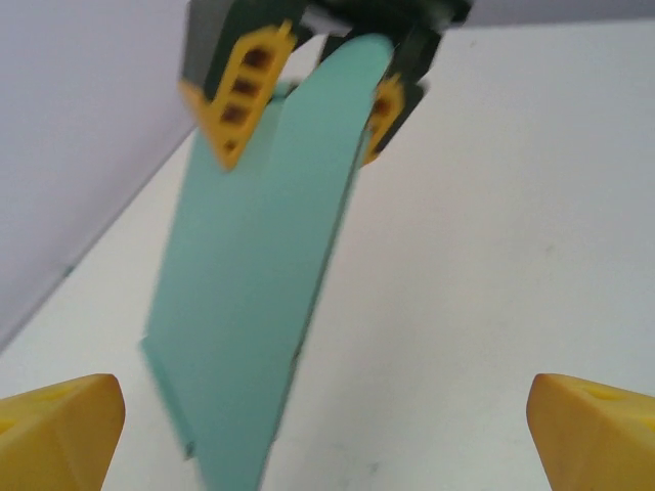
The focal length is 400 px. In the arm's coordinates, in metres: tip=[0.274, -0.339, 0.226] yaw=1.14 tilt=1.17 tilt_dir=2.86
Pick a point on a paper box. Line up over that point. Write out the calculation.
Paper box: at (256, 286)
Going straight down, the gripper lands: below the image
Gap right in the image: about -0.033 m
Gap up in the image: about 0.046 m
Image right, in the arm's axes = (cos(yaw), sin(yaw)) = (cos(1.14), sin(1.14)) = (0.418, 0.909)
Image up, in the arm's axes = (-sin(yaw), cos(yaw)) = (-0.909, 0.418)
Move = gap right * image right + gap up * image up = -0.033 * (0.418, 0.909) + 0.046 * (-0.909, 0.418) = (-0.056, -0.011) m
Goal = tip + move = (0.274, -0.339) + (-0.056, -0.011) = (0.218, -0.350) m
Length of the move = sqrt((-0.056)^2 + (-0.011)^2) = 0.057 m
Lined up before moving (within 0.02 m)? 0.057 >= 0.02, so no
